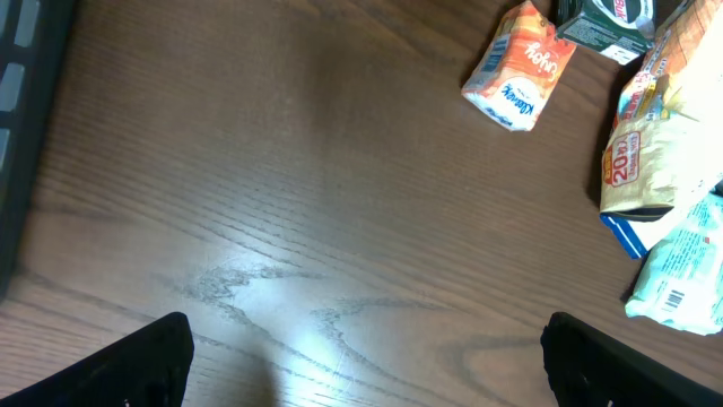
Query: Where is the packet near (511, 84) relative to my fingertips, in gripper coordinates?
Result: right by 9.8 cm, then up by 3.7 cm, then forward by 18.4 cm
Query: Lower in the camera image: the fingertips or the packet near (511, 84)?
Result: the fingertips
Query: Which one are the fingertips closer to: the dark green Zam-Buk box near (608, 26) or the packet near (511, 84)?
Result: the packet
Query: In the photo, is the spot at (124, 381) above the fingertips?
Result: no
